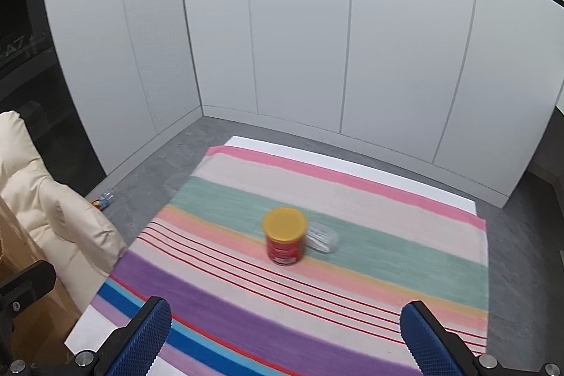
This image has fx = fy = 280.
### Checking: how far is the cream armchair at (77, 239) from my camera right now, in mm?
approx. 403 mm

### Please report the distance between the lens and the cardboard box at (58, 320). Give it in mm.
approx. 277 mm

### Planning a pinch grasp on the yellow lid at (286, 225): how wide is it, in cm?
approx. 5.6 cm

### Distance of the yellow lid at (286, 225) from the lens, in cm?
approx. 34.6 cm

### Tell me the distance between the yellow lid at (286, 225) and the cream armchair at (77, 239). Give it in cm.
approx. 38.7 cm

